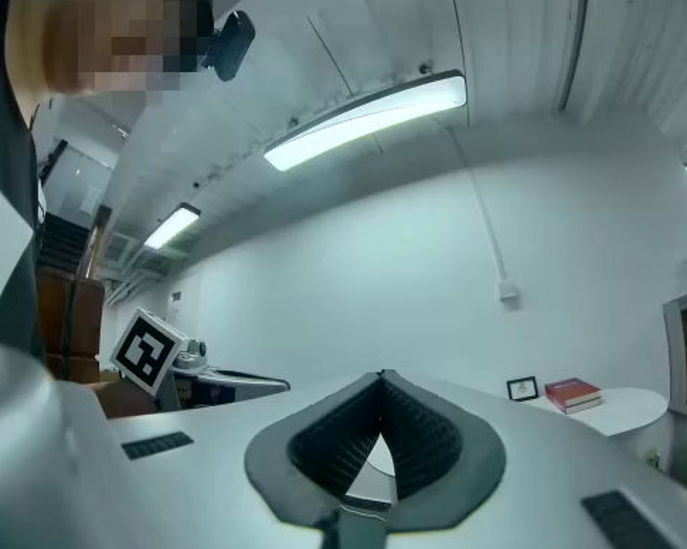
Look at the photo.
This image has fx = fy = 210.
**How much further away from here is the spot at [230, 293] than the spot at [546, 149]?
(A) 0.9 ft
(B) 3.7 ft
(C) 7.5 ft
(D) 1.9 ft**
B

**What is the distance between the camera and the spot at [244, 354]?
(A) 10.1 ft
(B) 5.8 ft**
B

**distance camera the spot at [255, 299]
(A) 6.1 ft
(B) 12.7 ft**
A

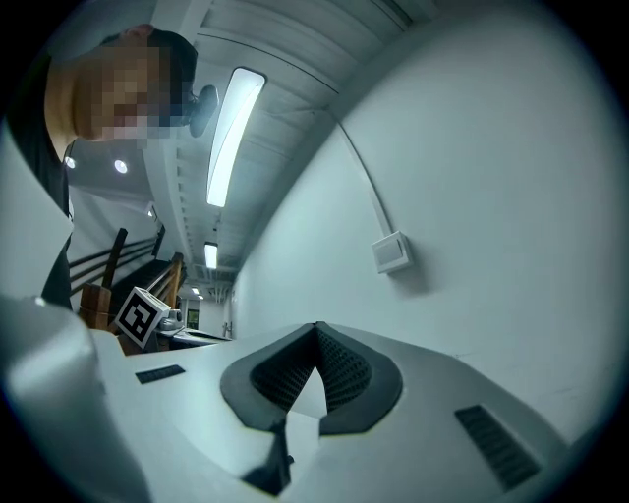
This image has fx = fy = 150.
**What is the distance between the camera and the spot at [395, 133]?
(A) 2.3 ft
(B) 1.3 ft
(C) 0.8 ft**
B

**distance camera the spot at [389, 307]
(A) 2.5 ft
(B) 1.2 ft**
B

